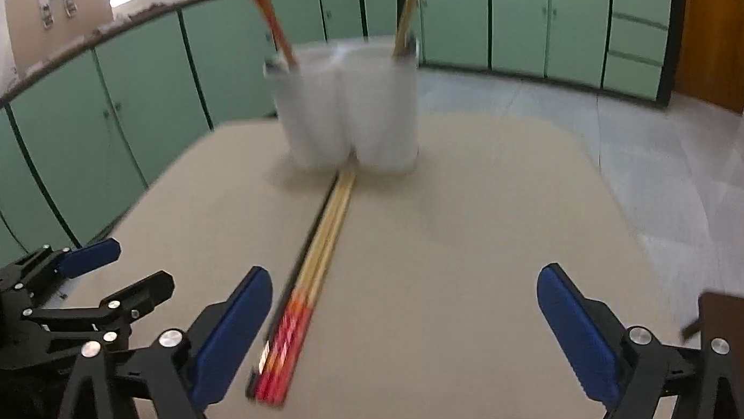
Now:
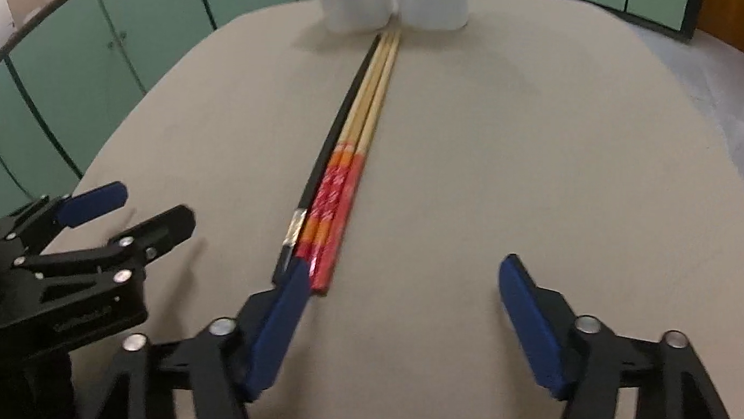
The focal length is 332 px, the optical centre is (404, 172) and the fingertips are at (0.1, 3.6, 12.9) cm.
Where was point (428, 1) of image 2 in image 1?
[379, 146]
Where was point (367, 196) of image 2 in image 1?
[316, 338]
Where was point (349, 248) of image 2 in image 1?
[300, 379]
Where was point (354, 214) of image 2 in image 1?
[304, 353]
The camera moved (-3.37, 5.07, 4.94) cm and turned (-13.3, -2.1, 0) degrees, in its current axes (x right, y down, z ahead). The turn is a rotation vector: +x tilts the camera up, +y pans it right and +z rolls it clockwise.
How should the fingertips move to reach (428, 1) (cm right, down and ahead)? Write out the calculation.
In image 1: (379, 146)
Lens distortion: too large to triangulate
Estimated depth ~ 26.6 cm
Right of the camera ~ 2.1 cm
Down from the camera ~ -15.2 cm
Offset = (right, down, depth) - fingertips = (2.1, -15.2, 26.6) - (0.1, 3.6, 12.9) = (2.0, -18.8, 13.7) cm
Between the fingers? no
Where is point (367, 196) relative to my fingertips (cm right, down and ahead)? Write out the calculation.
In image 1: (316, 338)
Lens distortion: too large to triangulate
Estimated depth ~ 16.7 cm
Right of the camera = (x - centre x) * depth / focal length = (367 - 404) * 16.7 / 332 = -1.9 cm
Down from the camera = (y - centre y) * depth / focal length = (196 - 172) * 16.7 / 332 = 1.2 cm
Offset = (right, down, depth) - fingertips = (-1.9, 1.2, 16.7) - (0.1, 3.6, 12.9) = (-2.0, -2.4, 3.8) cm
Between the fingers? no
